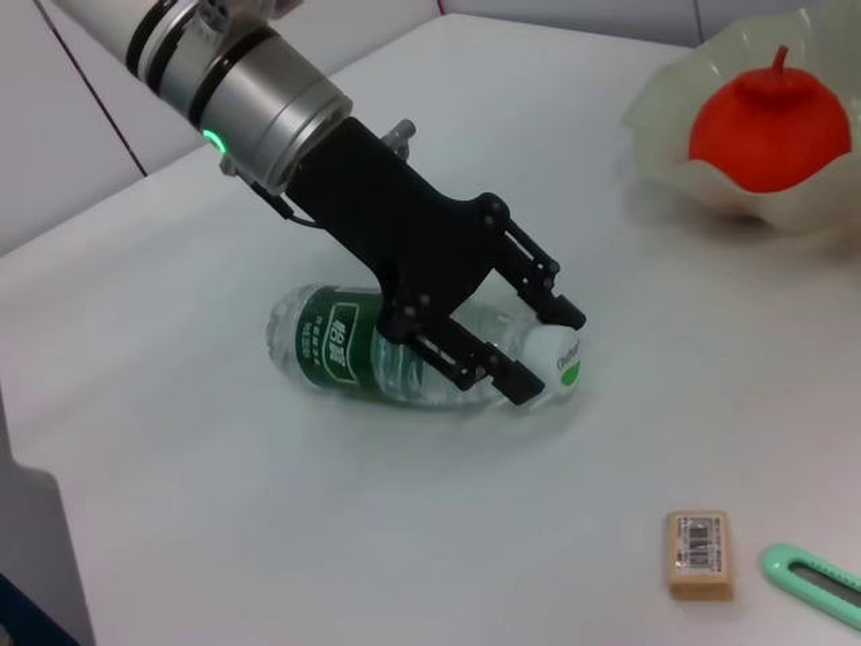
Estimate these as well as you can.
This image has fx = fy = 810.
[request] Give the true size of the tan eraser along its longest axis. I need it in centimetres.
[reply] 3.4
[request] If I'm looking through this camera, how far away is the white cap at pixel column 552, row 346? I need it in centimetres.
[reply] 37.7
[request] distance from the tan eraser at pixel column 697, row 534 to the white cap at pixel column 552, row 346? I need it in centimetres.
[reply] 10.7
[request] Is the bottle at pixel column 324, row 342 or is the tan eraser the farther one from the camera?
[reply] bottle
